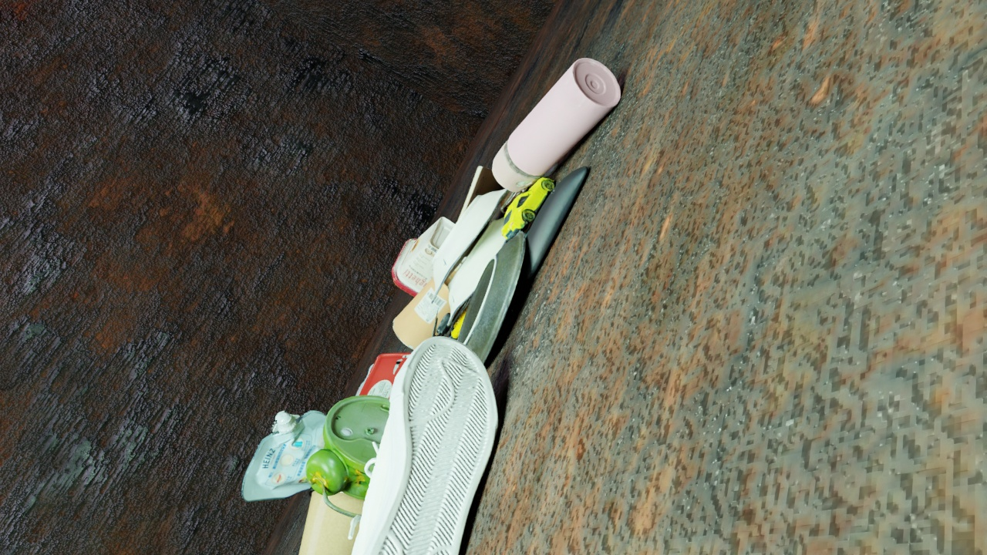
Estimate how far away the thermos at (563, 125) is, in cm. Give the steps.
Edge pixels: (609, 69), (496, 182)
True size across the view ≈ 19.1 cm
Size in pixels = √((609 − 496)² + (182 − 69)²) = 160 px
Focal length ≈ 710 px
Distance = focal length × true size / size in pixels = 710 × 19.1 / 160 = 84.8 cm
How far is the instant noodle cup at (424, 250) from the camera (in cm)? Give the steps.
Edge pixels: (442, 217), (404, 292)
True size across the view ≈ 14.7 cm
Size in pixels = √((442 − 404)² + (292 − 217)²) = 84 px
Distance = focal length × true size / size in pixels = 710 × 14.7 / 84 = 124.2 cm
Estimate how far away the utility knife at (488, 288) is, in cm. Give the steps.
Edge pixels: (526, 235), (459, 341)
True size across the view ≈ 16.2 cm
Size in pixels = √((526 − 459)² + (341 − 235)²) = 125 px
Distance = focal length × true size / size in pixels = 710 × 16.2 / 125 = 92.0 cm
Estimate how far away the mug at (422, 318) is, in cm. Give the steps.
Edge pixels: (448, 284), (398, 339)
True size across the view ≈ 11.4 cm
Size in pixels = √((448 − 398)² + (339 − 284)²) = 74 px
Distance = focal length × true size / size in pixels = 710 × 11.4 / 74 = 109.4 cm
